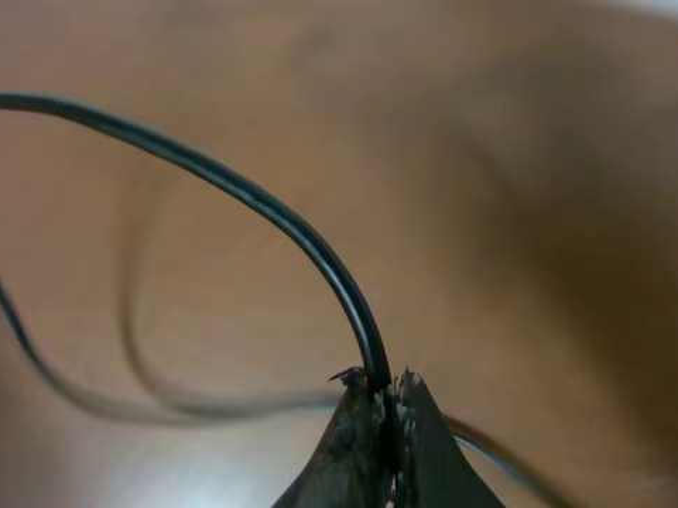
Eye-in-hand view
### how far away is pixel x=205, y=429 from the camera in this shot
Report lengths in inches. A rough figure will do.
Somewhere near 10 in.

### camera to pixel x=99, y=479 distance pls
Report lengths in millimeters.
257 mm from the camera.

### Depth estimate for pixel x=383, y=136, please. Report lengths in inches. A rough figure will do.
It's 11 in away.

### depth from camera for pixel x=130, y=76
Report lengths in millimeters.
Depth: 310 mm.

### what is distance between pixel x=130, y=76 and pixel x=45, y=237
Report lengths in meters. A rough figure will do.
Close to 0.12 m.

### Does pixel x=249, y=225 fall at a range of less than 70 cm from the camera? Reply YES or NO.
YES.

